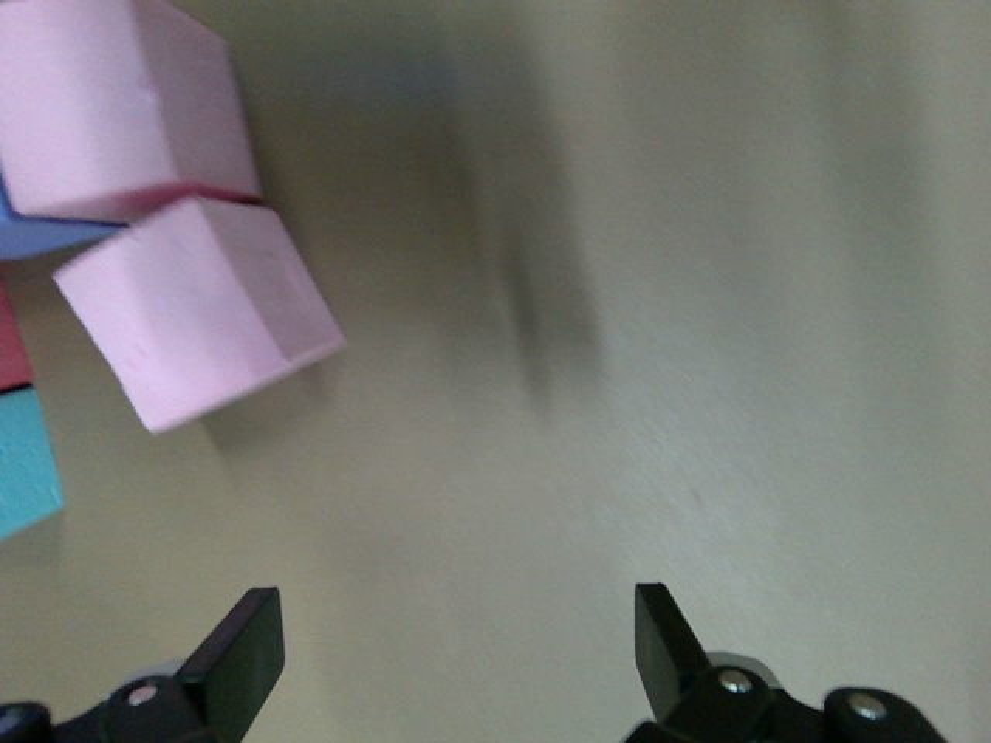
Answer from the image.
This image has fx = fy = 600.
1. If I put my fingers on the left side of the red block located at (16, 370), from the camera's view, are they between the red block located at (16, 370) and the pink block located at (202, 305)?
1) no
2) yes
1
2. With left and right reversed by mistake, which of the pink block located at (202, 305) or the red block located at (16, 370) would be picked as 'the one on the right'?
1) the pink block
2) the red block
2
